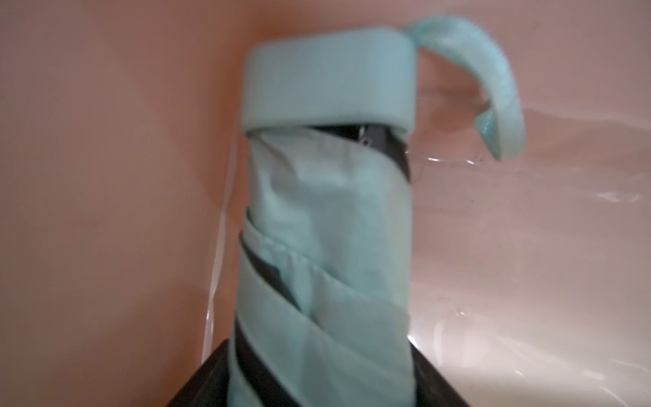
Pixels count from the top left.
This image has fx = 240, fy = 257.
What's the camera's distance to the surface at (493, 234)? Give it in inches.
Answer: 5
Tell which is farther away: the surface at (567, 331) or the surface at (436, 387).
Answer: surface at (567, 331)
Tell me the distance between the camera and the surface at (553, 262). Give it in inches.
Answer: 5
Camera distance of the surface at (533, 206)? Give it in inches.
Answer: 5
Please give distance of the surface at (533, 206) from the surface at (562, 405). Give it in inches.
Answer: 4
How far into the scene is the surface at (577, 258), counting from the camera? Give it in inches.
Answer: 5
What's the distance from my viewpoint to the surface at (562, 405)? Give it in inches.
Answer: 5
